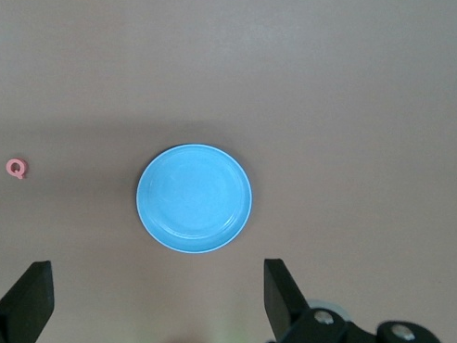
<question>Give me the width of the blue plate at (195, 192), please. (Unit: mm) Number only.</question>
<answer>197</answer>
